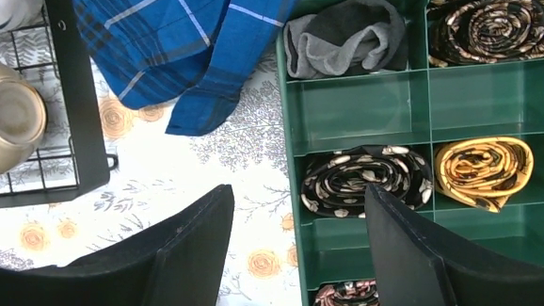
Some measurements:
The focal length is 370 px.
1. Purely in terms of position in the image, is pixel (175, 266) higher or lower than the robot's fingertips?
Pixel (175, 266) is lower in the image.
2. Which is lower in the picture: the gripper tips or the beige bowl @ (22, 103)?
The gripper tips are lower in the picture.
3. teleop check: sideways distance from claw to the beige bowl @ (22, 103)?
Something like 25 centimeters to the left.
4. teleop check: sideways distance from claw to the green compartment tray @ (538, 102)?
Something like 22 centimeters to the right.
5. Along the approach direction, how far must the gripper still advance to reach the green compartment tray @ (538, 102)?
That'd be 16 centimeters.
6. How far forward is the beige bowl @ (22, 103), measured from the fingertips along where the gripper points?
Close to 15 centimeters.
